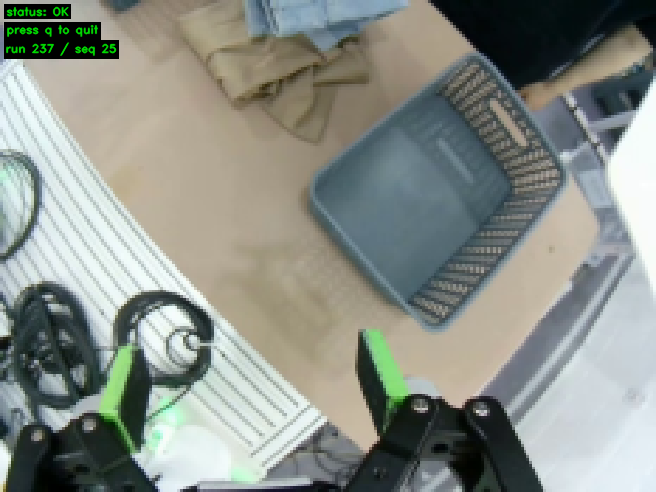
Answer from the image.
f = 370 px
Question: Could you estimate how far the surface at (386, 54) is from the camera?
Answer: 52.8 centimeters.

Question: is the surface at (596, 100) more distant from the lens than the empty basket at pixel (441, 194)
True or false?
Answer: True.

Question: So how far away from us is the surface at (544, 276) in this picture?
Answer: 57.0 centimeters.

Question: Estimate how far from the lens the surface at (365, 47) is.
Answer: 52.2 centimeters.

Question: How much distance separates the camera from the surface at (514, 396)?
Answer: 155.9 centimeters.

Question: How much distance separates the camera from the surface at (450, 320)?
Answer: 40.4 centimeters.

